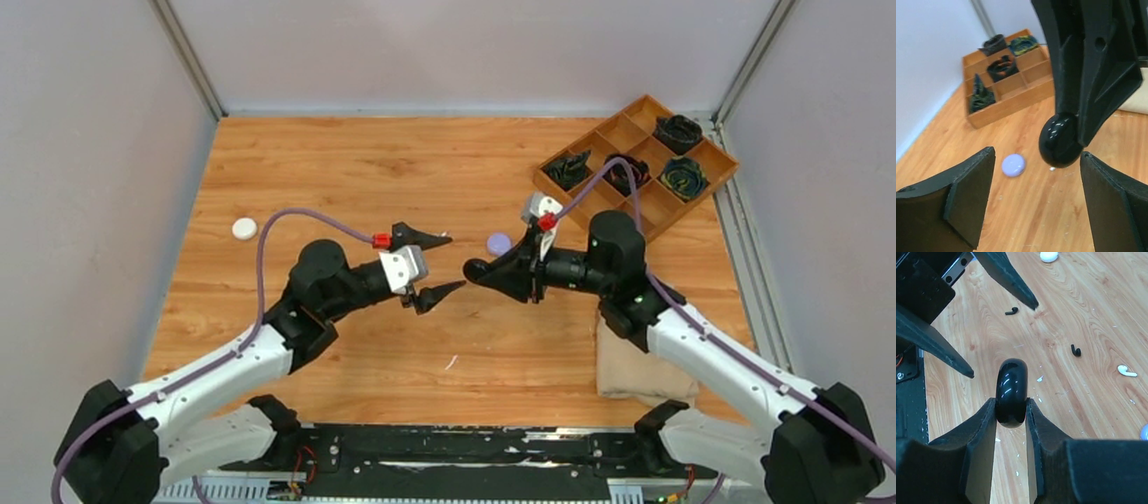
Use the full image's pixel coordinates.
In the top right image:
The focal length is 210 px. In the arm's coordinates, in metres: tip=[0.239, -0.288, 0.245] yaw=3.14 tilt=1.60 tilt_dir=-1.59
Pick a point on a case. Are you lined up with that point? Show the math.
Case: at (1058, 140)
Going straight down, the gripper lands at: (1086, 236)
Offset right in the image ≈ 0.016 m, after correcting for the viewing angle (in raw pixels, the point is left of the landing spot)
Offset up in the image ≈ 0.013 m
Image right, in the arm's axes = (cos(yaw), sin(yaw)) = (cos(3.14), sin(3.14)) = (-1.000, 0.002)
Image up, in the arm's axes = (-sin(yaw), cos(yaw)) = (-0.002, -1.000)
Move = offset right × image right + offset up × image up = 0.016 × (-1.000, 0.002) + 0.013 × (-0.002, -1.000) = (-0.016, -0.013) m
Target = tip + move = (0.239, -0.288) + (-0.016, -0.013) = (0.223, -0.301) m
Distance to move = √((-0.016)² + (-0.013)²) = 0.021 m
Lined up (within 0.02 m)? 0.021 ≥ 0.02, so no
